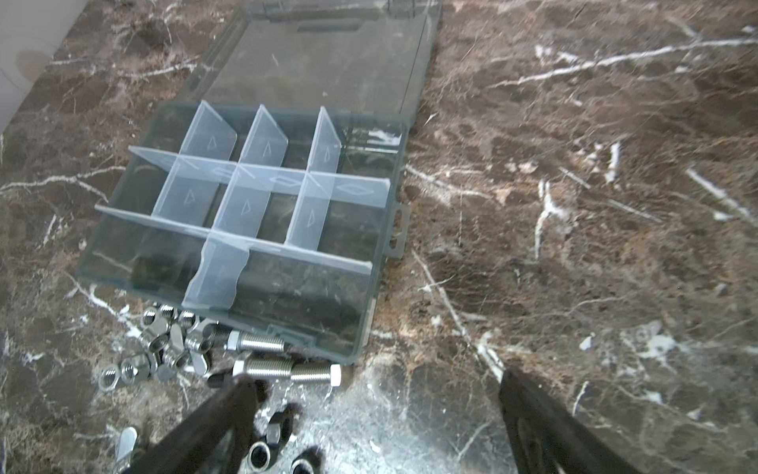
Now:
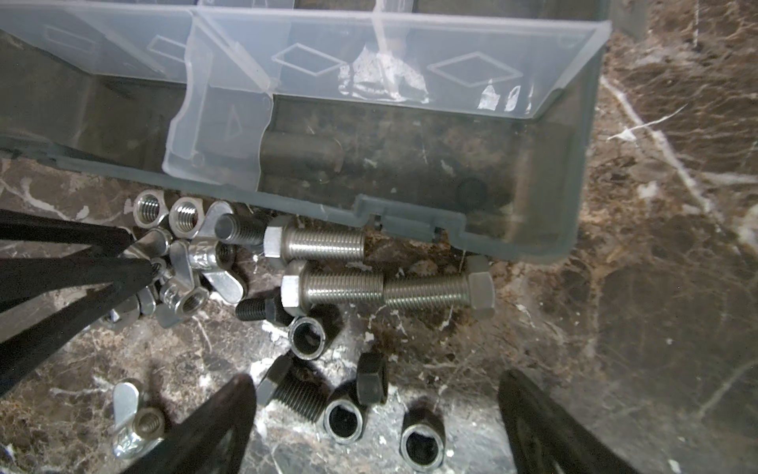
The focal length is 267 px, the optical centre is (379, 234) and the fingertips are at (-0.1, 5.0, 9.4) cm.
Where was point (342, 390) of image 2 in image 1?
[263, 437]
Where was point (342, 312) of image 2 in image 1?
[270, 385]
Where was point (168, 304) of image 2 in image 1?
[166, 363]
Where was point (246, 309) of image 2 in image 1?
[213, 380]
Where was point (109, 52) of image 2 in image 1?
[163, 226]
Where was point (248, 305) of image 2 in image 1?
[215, 378]
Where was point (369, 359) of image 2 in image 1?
[276, 415]
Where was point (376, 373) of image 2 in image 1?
[278, 424]
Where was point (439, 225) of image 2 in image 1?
[306, 341]
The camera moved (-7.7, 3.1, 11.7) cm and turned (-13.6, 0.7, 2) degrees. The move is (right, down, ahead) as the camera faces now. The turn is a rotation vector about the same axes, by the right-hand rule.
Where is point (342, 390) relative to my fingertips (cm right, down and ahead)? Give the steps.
Same point in image 1: (263, 437)
Lens distortion: small
Corrected for the turn = (263, 437) rotated by (13.6, -0.7, -2) degrees = (280, 355)
Disparity in x = 280 - 342 = -62 px
Pixels from centre = 280 - 379 = -99 px
Depth = (focal length * move right - pixels from centre * move ahead) / disparity = (267 * (-7.7) - (-99) * 11.7) / (-62) = (-2055.9 - (-1158.3)) / (-62) = -897.6 / (-62) = 14.5 cm
Right of the camera: about -2.0 cm
Down from the camera: about 7.9 cm
Offset = (right, down, depth) - fingertips = (-2.0, 7.9, 14.5) - (-0.1, 5.0, 9.4) = (-1.9, 2.9, 5.1) cm
Between the fingers? no
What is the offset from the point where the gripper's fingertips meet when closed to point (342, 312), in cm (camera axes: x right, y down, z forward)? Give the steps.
Same point in image 1: (270, 385)
Lens distortion: small
Corrected for the turn = (270, 385) rotated by (13.6, -0.7, -2) degrees = (281, 314)
Disparity in x = 281 - 342 = -61 px
Pixels from centre = 281 - 379 = -98 px
Depth = (focal length * move right - pixels from centre * move ahead) / disparity = (267 * (-7.7) - (-98) * 11.7) / (-61) = (-2055.9 - (-1146.6)) / (-61) = -909.3 / (-61) = 14.9 cm
Right of the camera: about -2.1 cm
Down from the camera: about 4.1 cm
Offset = (right, down, depth) - fingertips = (-2.1, 4.1, 14.9) - (-0.1, 5.0, 9.4) = (-2.0, -0.9, 5.5) cm
Between the fingers? no
